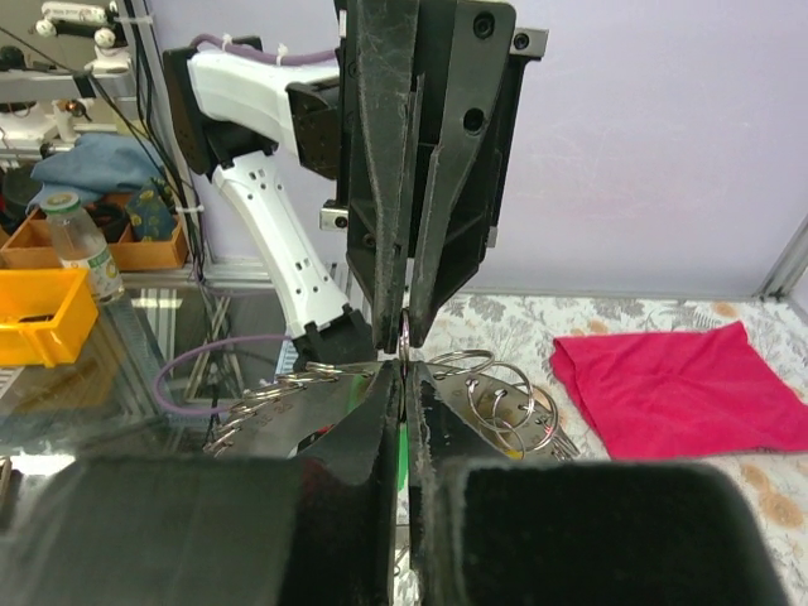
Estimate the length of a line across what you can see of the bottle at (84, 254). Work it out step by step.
True span ≈ 16.5 cm
Edge pixels: (54, 195), (108, 301)
Apparent span = √((108 − 54)² + (301 − 195)²) = 119 px
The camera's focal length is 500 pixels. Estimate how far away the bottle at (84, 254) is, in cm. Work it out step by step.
Distance from the camera = focal length × true span / apparent span = 500 × 16.5 / 119 = 69.3 cm
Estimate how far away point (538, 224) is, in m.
0.818
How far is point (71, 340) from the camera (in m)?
0.649
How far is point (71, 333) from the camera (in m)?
0.648
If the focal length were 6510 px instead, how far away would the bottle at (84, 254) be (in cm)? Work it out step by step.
Distance from the camera = focal length × true span / apparent span = 6510 × 16.5 / 119 = 902.6 cm
